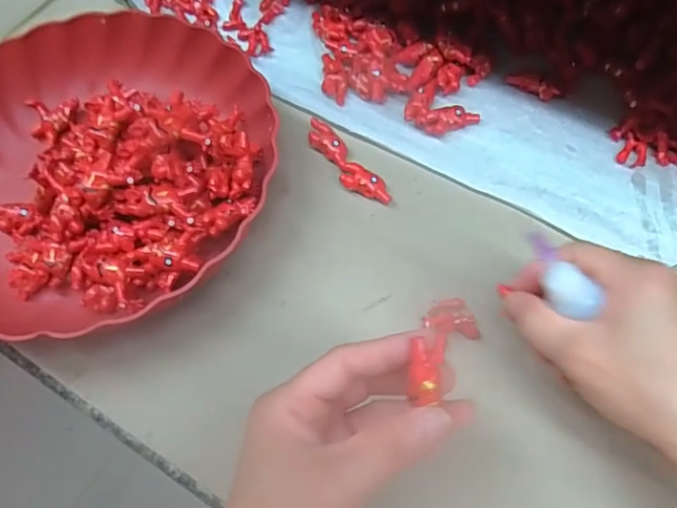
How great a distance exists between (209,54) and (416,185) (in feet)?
0.58

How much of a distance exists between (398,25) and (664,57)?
0.617 feet

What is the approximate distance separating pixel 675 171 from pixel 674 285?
0.15 metres

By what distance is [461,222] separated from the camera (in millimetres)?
362

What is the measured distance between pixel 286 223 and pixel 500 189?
0.15m

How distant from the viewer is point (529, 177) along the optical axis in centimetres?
36.3

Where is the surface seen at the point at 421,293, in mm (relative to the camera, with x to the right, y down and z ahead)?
(54, 26, 347)

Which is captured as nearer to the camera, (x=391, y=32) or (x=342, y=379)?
(x=342, y=379)

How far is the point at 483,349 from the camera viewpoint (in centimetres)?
32.5

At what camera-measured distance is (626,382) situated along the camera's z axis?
22.2cm

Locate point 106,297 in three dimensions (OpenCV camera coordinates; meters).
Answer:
(-0.145, 0.027, 0.348)

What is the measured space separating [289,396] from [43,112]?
0.32m

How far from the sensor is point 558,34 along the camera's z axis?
393mm

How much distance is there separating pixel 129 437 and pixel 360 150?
24.0cm

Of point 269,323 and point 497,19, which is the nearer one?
point 269,323

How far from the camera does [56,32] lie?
0.41 meters

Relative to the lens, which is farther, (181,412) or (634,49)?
(634,49)

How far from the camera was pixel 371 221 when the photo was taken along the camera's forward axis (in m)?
0.37

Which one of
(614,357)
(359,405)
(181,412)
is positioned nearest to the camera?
(614,357)

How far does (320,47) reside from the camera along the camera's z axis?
42.2cm

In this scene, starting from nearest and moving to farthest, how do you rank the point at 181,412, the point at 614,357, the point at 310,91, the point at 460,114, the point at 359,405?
the point at 614,357, the point at 359,405, the point at 181,412, the point at 460,114, the point at 310,91

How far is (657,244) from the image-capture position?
0.34 m

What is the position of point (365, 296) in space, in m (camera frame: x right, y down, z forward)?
(0.018, 0.028, 0.350)
